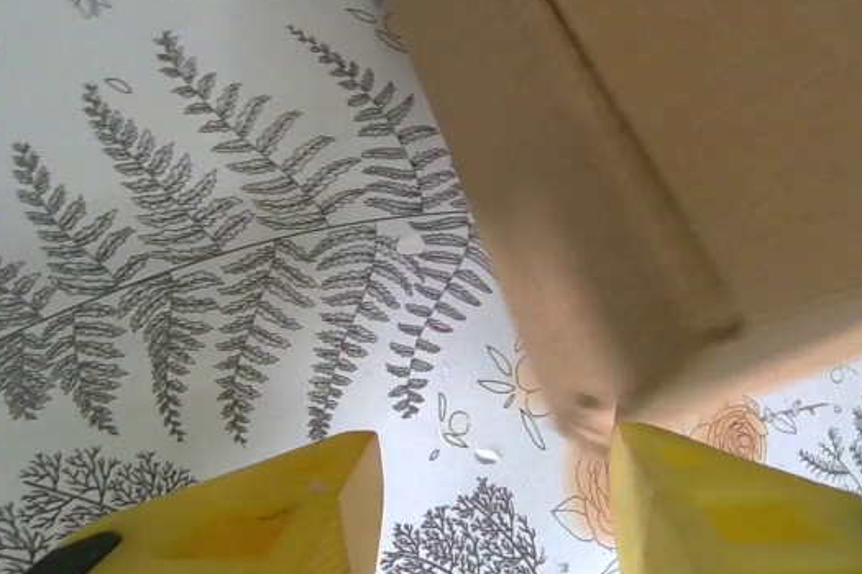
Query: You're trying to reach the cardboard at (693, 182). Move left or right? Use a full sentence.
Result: The lateral correction needed for the cardboard at (693, 182) is to the right.
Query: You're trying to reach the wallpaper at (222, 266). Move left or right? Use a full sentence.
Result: The lateral correction needed for the wallpaper at (222, 266) is to the left.
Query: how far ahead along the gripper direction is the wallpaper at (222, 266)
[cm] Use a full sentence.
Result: The forward offset of the wallpaper at (222, 266) from the gripper's fingertips along the tool axis is 5.5 centimeters.
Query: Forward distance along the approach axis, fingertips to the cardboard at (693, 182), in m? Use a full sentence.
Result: The fingertips would come level with the cardboard at (693, 182) after a forward move of 0.011 meters.
